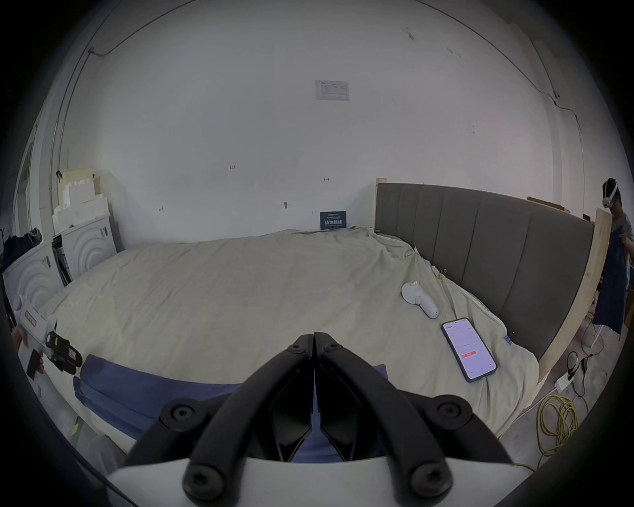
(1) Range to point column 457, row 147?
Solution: 1091 millimetres
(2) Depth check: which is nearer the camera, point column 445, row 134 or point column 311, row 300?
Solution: point column 311, row 300
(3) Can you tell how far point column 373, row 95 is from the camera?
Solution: 944 millimetres
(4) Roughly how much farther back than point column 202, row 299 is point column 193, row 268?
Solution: 197 millimetres
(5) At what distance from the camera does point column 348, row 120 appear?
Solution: 1011 millimetres
